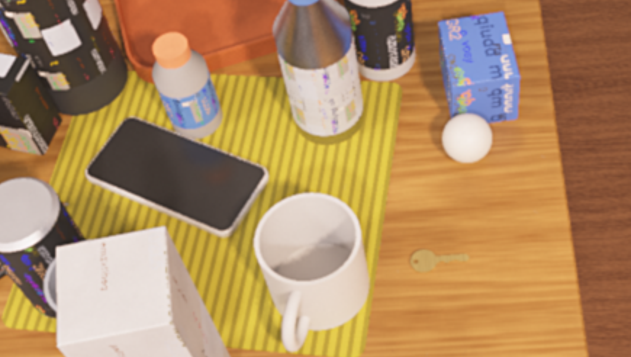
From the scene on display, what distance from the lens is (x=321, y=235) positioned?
0.842 metres

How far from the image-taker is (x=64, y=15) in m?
0.875

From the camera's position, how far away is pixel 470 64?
2.851ft

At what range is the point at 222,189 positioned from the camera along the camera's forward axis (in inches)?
35.14

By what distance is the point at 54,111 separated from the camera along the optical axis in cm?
95.7

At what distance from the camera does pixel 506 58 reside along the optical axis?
2.845 ft

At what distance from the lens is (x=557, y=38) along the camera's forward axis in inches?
73.00

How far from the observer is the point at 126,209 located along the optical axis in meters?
0.904

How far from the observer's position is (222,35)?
1.003 metres
